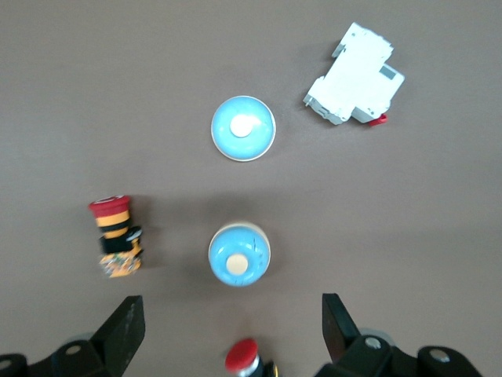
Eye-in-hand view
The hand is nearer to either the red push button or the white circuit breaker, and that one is the red push button.
